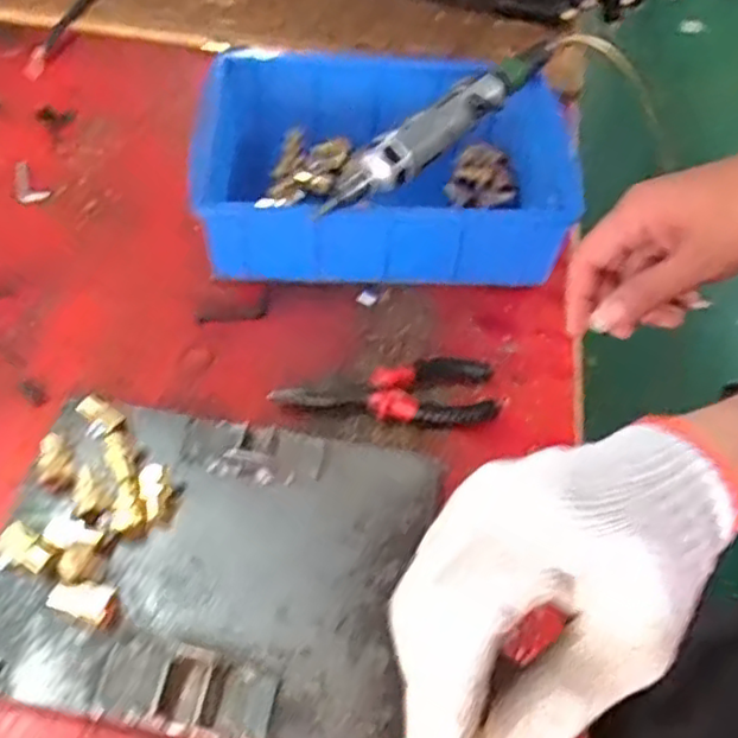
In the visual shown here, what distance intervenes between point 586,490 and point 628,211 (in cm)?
24.4

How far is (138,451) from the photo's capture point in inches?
19.59

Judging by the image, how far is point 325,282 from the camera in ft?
2.038

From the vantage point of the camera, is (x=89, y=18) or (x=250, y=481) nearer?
(x=250, y=481)

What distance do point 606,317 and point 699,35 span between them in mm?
2424

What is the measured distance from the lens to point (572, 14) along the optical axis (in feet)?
2.824

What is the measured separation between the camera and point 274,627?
44.6cm

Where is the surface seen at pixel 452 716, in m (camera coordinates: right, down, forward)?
(0.026, 0.107, 0.238)

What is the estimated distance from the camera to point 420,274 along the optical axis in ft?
2.032

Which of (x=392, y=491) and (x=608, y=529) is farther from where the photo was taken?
(x=392, y=491)

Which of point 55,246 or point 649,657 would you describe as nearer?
point 649,657

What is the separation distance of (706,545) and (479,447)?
0.266 metres

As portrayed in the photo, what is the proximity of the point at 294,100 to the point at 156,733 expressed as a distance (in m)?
0.511

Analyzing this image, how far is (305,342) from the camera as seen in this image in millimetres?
594

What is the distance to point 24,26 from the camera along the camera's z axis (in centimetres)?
81.7

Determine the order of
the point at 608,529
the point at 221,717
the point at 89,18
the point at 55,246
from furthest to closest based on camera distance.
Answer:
the point at 89,18, the point at 55,246, the point at 221,717, the point at 608,529

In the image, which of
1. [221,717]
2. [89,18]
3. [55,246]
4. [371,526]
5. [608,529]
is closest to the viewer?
[608,529]

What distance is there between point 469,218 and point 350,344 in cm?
13.0

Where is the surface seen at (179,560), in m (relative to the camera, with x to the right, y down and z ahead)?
(-0.115, 0.116, 0.468)

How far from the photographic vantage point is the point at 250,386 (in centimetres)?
56.5

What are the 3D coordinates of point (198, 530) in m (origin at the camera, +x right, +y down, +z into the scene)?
(-0.106, 0.100, 0.480)

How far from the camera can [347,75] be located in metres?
0.674

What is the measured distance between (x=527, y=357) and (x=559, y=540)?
1.193 feet
